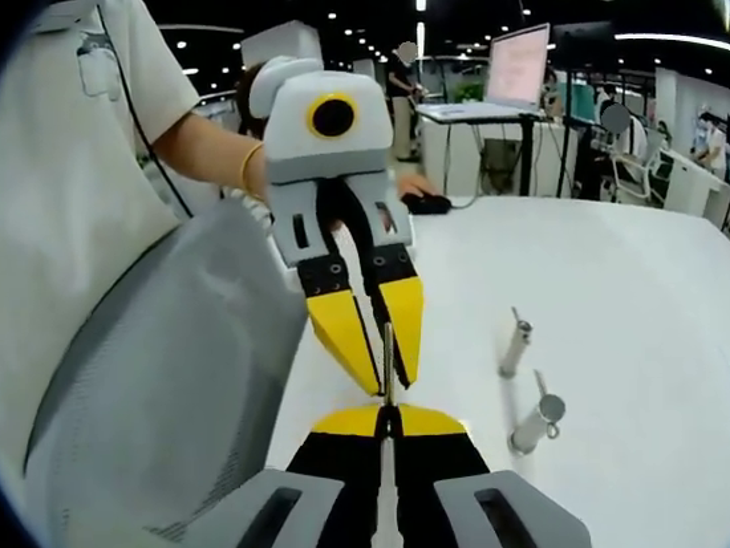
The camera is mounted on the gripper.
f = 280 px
Query: For this image, is the camera closer to the point at [341, 252] or not, when compared with the point at [471, 411]?
Result: no
Query: Does the camera see the point at [366, 45] at a greater distance than the point at [209, 161]?
Result: yes
Query: Depth to the point at [158, 309], please. I need it in metres.
Result: about 0.194 meters
Query: I want to know how far the point at [284, 199] is from the camera. I need it in metres.
Result: about 0.154 meters
